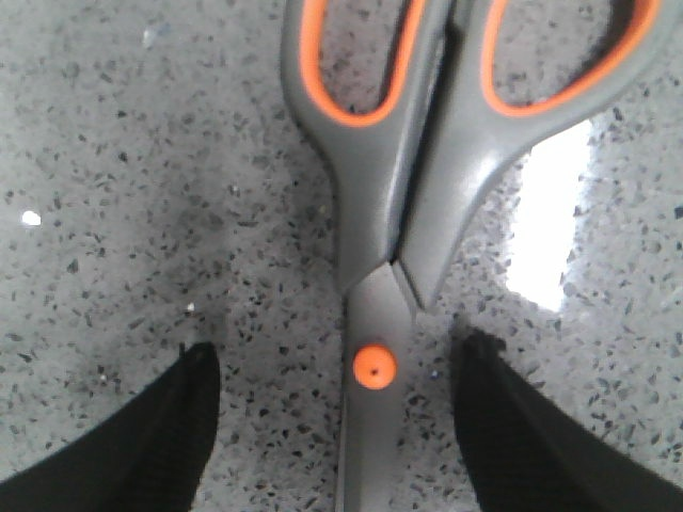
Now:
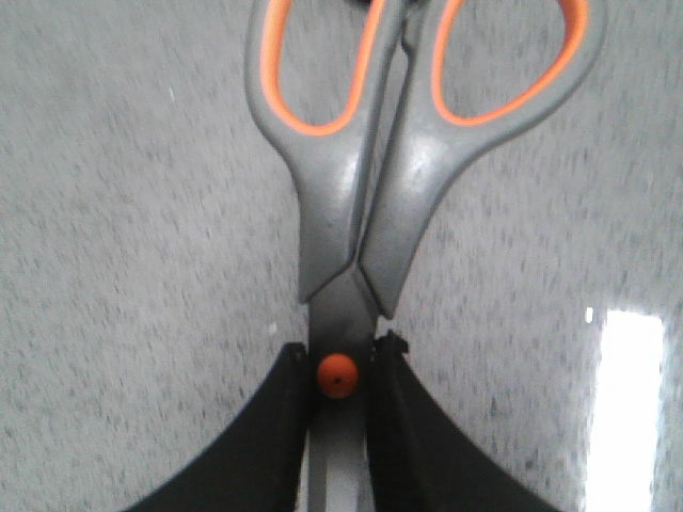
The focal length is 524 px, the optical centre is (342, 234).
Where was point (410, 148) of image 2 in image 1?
moved
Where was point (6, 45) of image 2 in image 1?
out of view
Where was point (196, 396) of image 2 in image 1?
[36, 175]
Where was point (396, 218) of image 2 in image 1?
moved
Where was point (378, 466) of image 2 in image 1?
on the gripper
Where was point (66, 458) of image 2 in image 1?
out of view
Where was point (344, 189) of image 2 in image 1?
moved
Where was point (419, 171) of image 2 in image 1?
moved
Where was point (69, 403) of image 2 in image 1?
out of view
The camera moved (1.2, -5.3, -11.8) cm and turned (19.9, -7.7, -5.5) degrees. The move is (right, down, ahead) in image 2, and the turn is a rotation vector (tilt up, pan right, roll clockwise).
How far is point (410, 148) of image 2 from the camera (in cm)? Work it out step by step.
Same point in image 1: it moved, so can't triangulate
Depth ≈ 11.9 cm
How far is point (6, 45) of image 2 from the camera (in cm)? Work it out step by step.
Same point in image 1: out of view, so can't triangulate
Depth ≈ 36.3 cm
